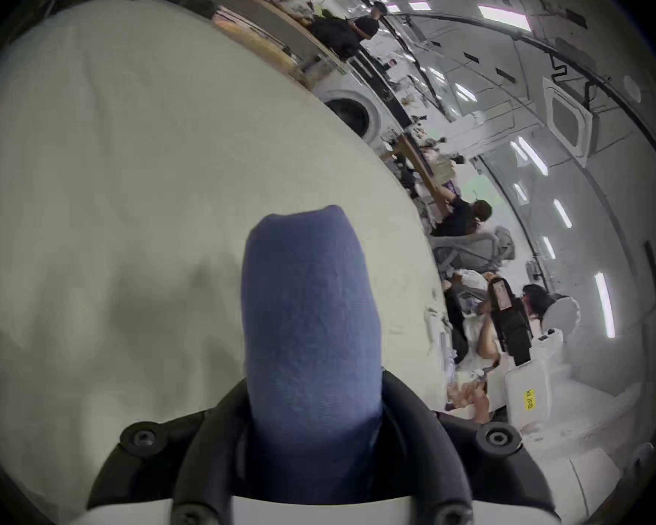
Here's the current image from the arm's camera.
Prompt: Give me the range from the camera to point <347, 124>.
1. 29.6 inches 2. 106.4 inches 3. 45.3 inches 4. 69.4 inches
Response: 3. 45.3 inches

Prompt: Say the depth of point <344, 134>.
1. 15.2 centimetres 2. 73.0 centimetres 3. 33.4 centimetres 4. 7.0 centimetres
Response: 2. 73.0 centimetres

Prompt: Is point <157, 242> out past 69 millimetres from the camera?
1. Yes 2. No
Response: 1. Yes

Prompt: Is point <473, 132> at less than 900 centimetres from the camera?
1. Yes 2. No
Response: 1. Yes

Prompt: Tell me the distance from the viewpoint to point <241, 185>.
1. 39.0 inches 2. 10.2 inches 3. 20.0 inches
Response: 2. 10.2 inches

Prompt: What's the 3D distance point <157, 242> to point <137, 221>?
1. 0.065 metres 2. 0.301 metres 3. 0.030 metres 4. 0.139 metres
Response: 3. 0.030 metres

